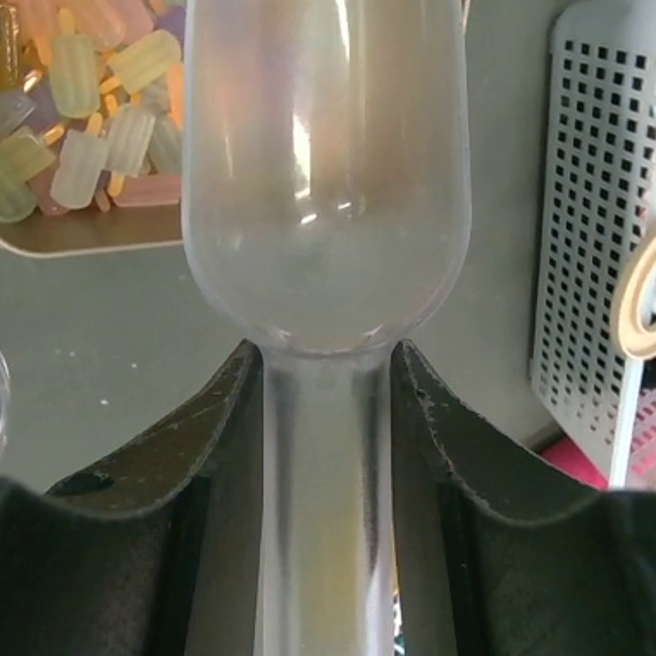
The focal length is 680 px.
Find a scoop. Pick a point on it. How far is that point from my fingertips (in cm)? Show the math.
Where the fingertips would meet: pixel (332, 354), depth: about 14.9 cm
Scoop: pixel (328, 205), depth: about 13.9 cm
Ahead = object depth - fingertip depth = 13.9 - 14.9 = -1.0 cm
Right of the fingertips: about -0.1 cm
Down from the fingertips: about -3.2 cm
Total distance = sqrt(ahead^2 + right^2 + down^2) = sqrt((-1.0)^2 + (-0.1)^2 + (-3.2)^2) = 3.4 cm
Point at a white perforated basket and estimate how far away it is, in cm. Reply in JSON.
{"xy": [627, 49], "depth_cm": 32.9}
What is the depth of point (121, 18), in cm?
24.3
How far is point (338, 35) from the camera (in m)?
0.135
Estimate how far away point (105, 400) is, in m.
0.303
